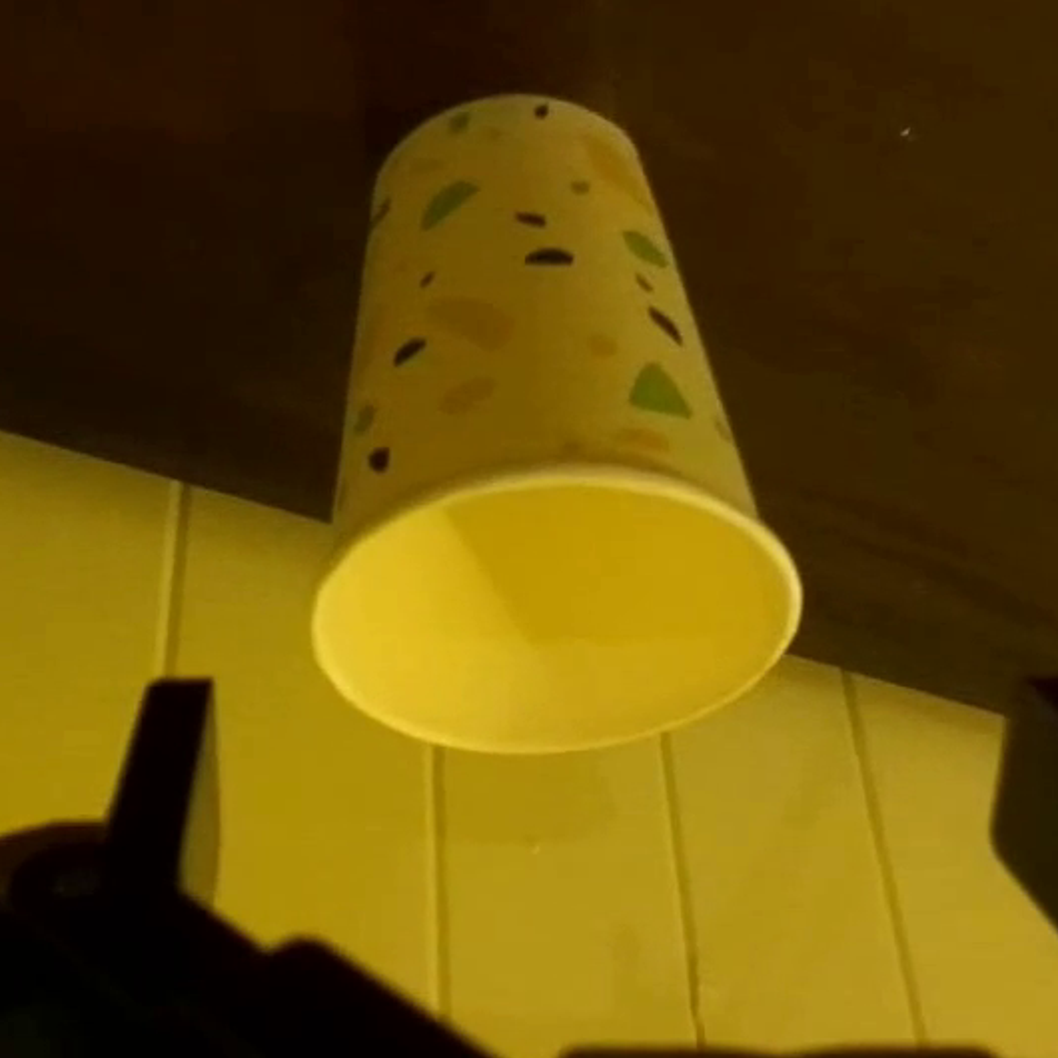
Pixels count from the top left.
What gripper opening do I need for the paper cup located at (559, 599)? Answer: 7.0 cm
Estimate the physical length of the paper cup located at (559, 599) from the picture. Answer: 12.6 cm
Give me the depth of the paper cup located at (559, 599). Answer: 29.7 cm
